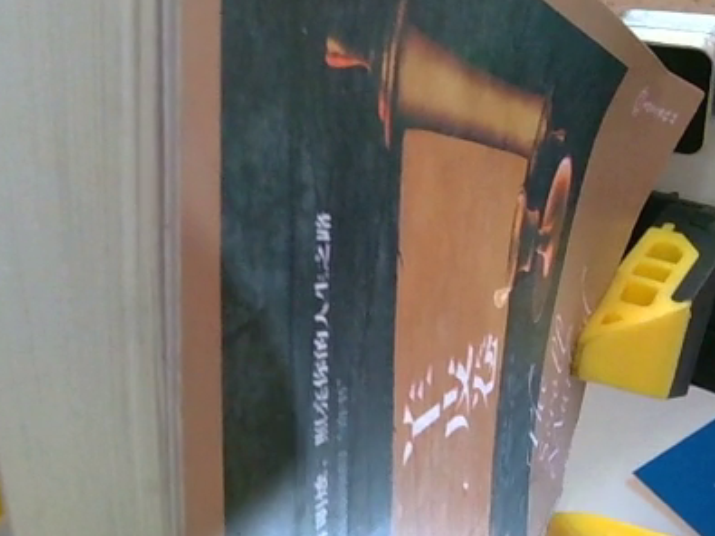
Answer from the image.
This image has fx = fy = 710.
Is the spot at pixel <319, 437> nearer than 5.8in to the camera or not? Yes.
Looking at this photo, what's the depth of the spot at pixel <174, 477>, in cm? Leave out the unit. 5.6
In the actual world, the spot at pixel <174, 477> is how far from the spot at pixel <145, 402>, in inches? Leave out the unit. 0.3
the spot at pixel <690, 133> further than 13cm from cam Yes.
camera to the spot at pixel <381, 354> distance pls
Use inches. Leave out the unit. 3.7
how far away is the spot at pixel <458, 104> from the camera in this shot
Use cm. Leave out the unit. 10.3
